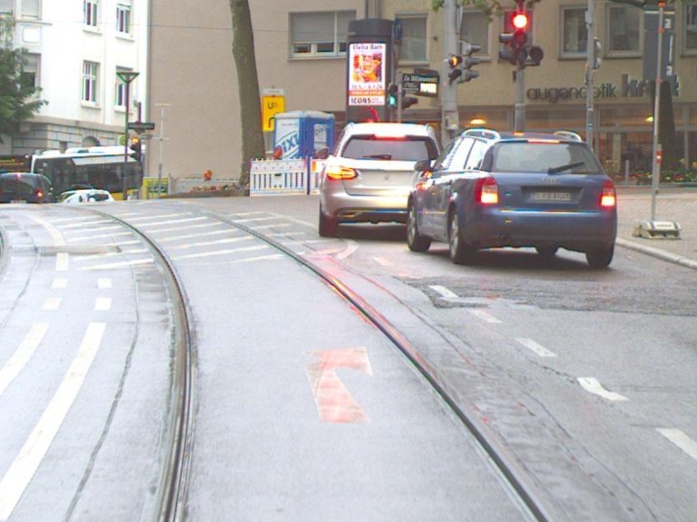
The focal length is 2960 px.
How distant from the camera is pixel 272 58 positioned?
79412 mm

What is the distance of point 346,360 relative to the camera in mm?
18169

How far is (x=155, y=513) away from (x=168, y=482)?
0.97m

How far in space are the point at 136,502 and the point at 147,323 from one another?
9632mm

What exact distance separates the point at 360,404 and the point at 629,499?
12.2 ft

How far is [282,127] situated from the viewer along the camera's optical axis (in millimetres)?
79508

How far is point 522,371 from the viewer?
1808 cm

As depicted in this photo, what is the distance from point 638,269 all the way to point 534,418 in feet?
52.7

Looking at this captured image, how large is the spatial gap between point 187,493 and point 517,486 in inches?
54.9

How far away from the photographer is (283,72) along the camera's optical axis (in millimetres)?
79519

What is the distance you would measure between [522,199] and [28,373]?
14.2 m

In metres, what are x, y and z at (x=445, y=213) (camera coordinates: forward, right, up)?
(34.30, 1.12, 0.55)

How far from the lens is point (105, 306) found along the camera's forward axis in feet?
75.4

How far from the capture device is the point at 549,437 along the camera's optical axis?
1401cm

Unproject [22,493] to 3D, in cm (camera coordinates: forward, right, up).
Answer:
(1190, -131, -92)

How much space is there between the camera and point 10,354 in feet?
60.4

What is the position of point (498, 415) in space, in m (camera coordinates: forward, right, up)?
(15.00, 0.76, -0.78)

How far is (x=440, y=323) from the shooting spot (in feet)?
70.2
